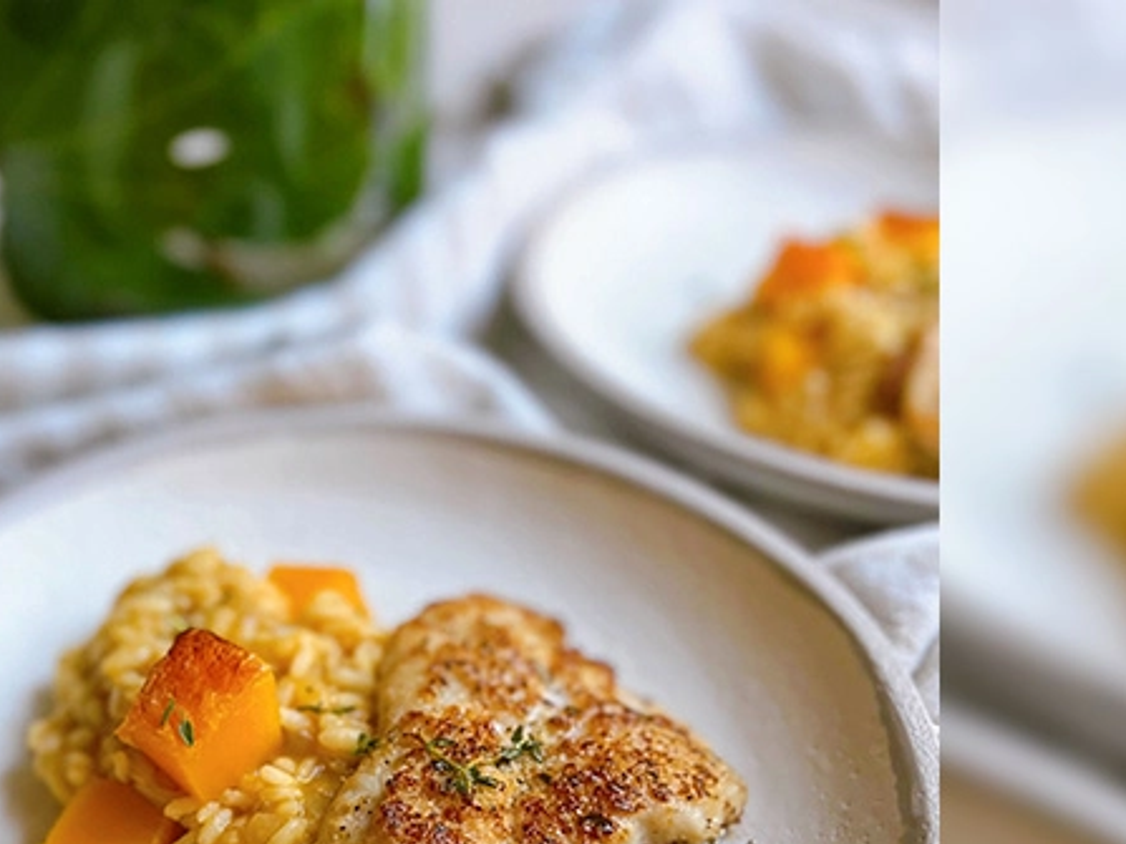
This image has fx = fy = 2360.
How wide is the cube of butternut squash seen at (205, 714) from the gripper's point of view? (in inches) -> 1.4 in.
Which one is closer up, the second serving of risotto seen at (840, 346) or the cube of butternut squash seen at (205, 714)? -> The cube of butternut squash.
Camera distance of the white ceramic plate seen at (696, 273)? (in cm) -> 83.8 cm.
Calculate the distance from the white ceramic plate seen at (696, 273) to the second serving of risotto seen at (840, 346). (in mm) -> 112 mm.
